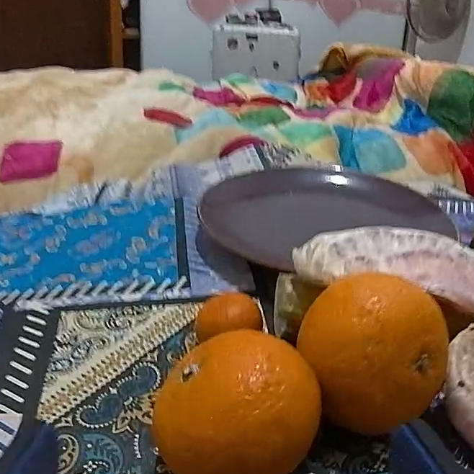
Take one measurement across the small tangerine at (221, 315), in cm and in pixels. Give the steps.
True size ~ 3.2 cm
Edge pixels: (195, 321), (259, 308)
Size in the image = sqrt((259 - 195)**2 + (321 - 308)**2) = 65 px
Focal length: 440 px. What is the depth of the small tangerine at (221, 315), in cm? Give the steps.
Depth = focal length * true size / size in the image = 440 * 3.2 / 65 = 21.7 cm
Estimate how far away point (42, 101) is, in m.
0.66
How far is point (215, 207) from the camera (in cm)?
33.0
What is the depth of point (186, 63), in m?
1.87
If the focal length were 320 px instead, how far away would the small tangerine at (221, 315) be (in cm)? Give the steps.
Depth = focal length * true size / size in the image = 320 * 3.2 / 65 = 15.8 cm
